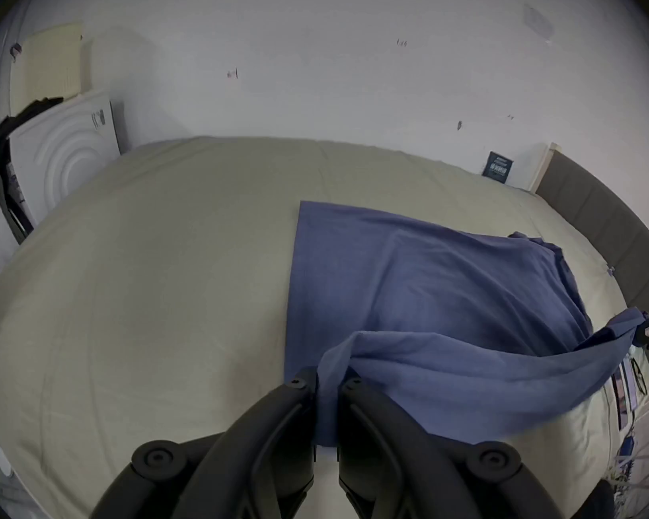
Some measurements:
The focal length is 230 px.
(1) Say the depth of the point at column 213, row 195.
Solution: 39.5 cm.
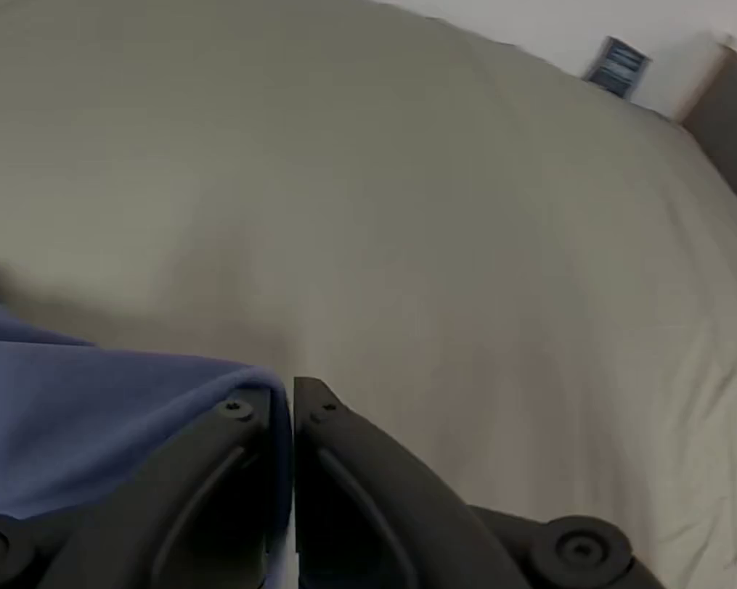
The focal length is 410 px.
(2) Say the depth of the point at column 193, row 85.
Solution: 34.5 cm.
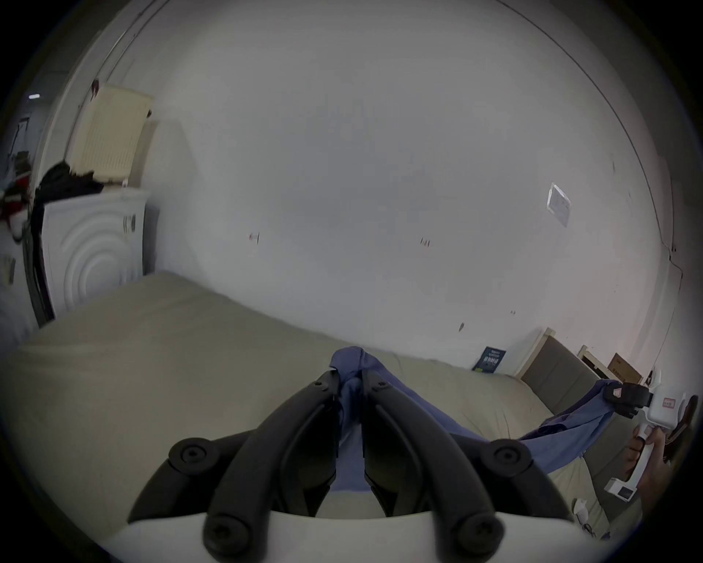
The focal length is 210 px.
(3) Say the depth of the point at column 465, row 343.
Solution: 89.1 cm.
